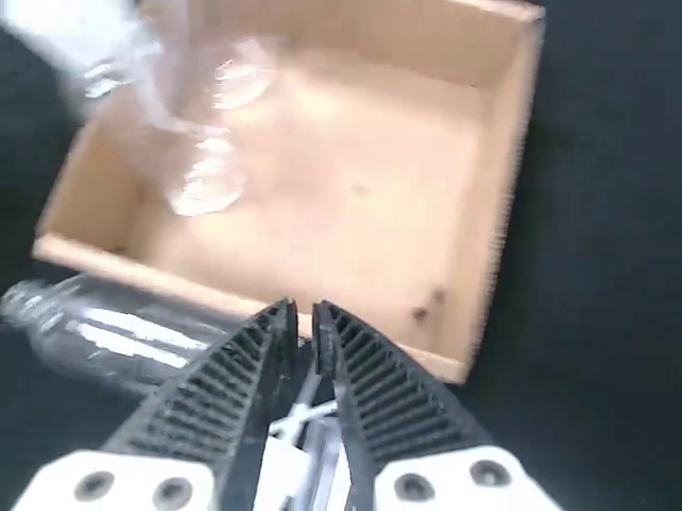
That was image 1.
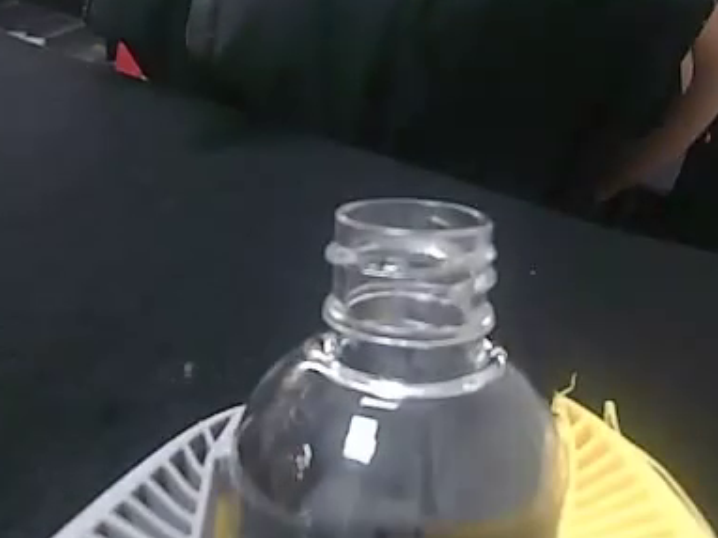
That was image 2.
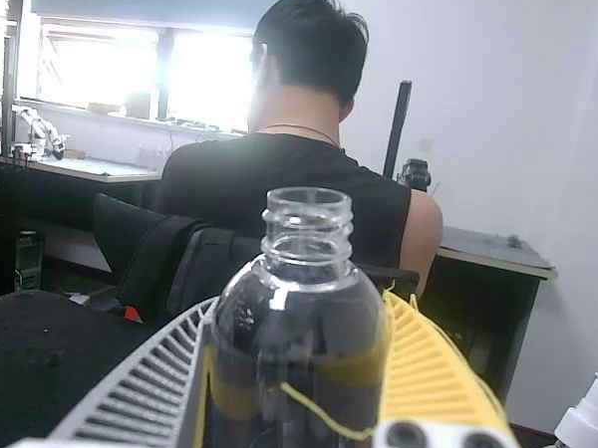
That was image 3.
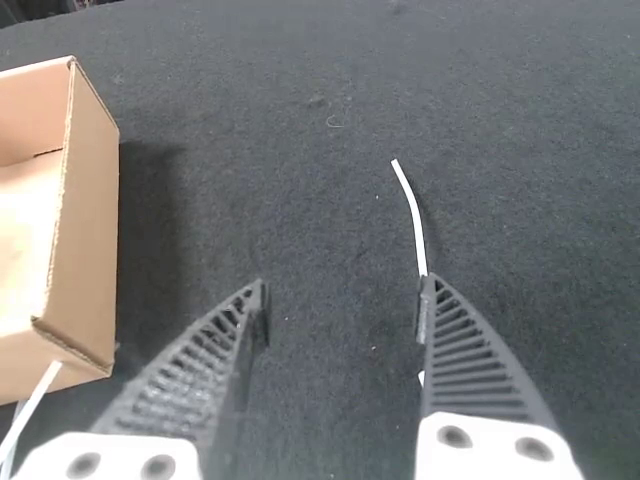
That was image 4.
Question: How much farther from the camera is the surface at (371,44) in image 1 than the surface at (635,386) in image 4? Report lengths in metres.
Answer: 0.077 metres

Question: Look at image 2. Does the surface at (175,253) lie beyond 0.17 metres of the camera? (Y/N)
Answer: Y

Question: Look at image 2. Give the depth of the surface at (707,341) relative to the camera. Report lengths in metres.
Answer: 0.390 metres

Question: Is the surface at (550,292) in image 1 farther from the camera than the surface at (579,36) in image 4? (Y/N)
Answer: N

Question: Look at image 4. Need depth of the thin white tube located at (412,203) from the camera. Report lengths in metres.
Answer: 0.228 metres

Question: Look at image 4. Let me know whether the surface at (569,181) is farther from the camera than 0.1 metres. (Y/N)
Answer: Y

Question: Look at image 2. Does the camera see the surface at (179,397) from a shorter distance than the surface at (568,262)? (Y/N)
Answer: Y

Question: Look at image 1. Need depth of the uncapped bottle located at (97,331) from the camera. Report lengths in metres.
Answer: 0.219 metres

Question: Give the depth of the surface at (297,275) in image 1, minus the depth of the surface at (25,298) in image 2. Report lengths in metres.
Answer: -0.132 metres

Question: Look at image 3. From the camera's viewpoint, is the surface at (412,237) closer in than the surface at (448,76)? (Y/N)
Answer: Y

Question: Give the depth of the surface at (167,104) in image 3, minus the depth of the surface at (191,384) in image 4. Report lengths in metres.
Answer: 2.416 metres

